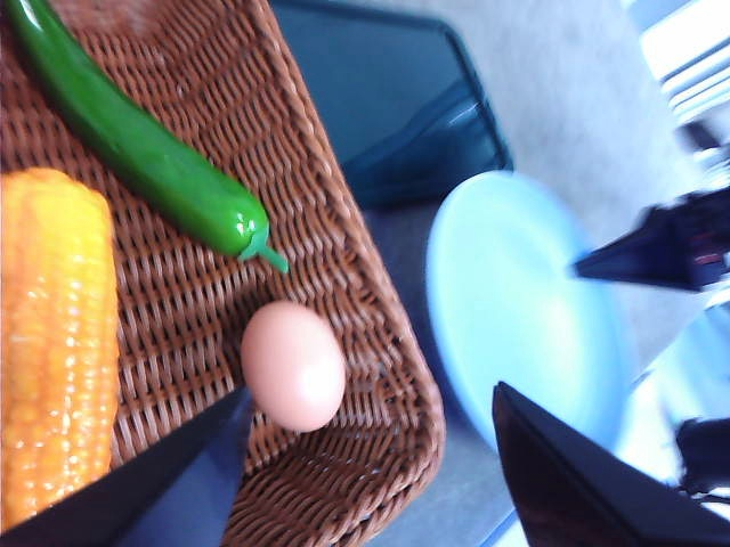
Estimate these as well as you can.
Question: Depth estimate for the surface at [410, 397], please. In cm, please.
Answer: Somewhere near 24.3 centimetres.

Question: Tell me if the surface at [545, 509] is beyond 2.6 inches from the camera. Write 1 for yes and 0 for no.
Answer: 1

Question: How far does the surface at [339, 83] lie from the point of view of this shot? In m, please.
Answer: The depth is 0.365 metres.

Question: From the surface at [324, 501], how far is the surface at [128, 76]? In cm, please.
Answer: The distance is about 22.3 centimetres.

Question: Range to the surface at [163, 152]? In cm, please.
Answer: The depth is 22.6 centimetres.

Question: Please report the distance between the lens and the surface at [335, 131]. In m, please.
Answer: Maybe 0.347 metres.

